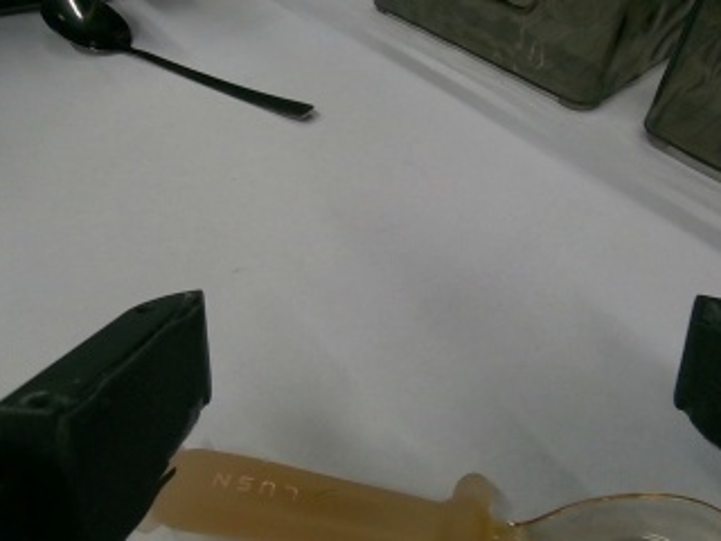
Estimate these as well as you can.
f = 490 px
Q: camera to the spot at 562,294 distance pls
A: 0.146m
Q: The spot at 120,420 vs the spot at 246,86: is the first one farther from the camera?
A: no
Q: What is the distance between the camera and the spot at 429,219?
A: 0.172m
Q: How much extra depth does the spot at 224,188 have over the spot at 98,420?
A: 0.137m
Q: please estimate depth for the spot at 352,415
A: 0.131m
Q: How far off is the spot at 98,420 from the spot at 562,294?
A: 0.128m
